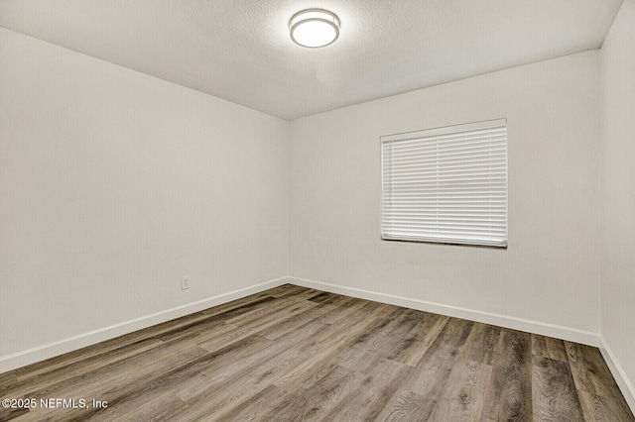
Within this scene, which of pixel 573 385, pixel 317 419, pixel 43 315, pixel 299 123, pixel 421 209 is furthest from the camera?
pixel 299 123

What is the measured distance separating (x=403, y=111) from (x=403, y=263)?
177 cm

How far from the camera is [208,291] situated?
3.64 m

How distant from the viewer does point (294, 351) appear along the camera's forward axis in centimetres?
256

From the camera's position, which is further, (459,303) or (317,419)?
(459,303)

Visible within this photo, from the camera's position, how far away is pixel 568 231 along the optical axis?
8.91 ft

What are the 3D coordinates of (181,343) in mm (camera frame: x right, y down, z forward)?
(-1181, 1146, 2711)

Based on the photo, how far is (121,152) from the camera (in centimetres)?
287

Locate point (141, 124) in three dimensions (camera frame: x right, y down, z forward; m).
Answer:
(-1.70, -0.84, 3.02)

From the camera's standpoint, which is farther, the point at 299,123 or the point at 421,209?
the point at 299,123

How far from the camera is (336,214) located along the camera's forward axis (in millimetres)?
4227

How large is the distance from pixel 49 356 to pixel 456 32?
13.0 ft

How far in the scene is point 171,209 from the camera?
327cm

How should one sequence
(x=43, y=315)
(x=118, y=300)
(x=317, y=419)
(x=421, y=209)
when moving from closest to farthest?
(x=317, y=419), (x=43, y=315), (x=118, y=300), (x=421, y=209)

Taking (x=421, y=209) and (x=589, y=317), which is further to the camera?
(x=421, y=209)

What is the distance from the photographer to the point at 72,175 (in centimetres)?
257

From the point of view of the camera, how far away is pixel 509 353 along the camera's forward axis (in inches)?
98.2

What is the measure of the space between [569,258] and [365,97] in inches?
102

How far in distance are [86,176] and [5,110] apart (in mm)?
658

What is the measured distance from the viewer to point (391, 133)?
3721mm

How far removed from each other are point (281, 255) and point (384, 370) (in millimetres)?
2639

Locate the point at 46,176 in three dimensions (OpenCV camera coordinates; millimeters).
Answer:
(-2115, -267, 2441)

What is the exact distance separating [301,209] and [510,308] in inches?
110
